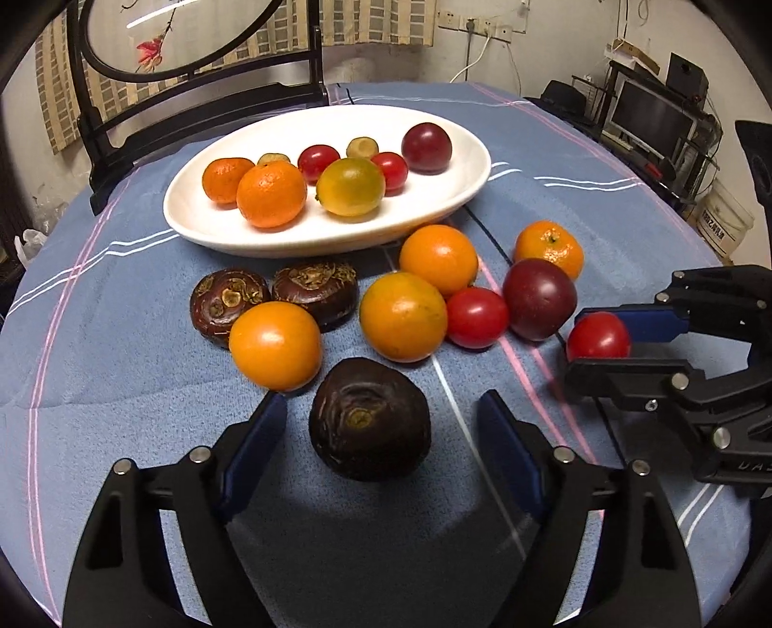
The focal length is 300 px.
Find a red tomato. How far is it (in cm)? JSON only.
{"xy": [478, 315], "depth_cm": 12.0}
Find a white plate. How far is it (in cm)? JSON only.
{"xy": [395, 223], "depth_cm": 13.0}
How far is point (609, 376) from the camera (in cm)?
8.5
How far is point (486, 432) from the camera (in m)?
0.10
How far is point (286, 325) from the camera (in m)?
0.11
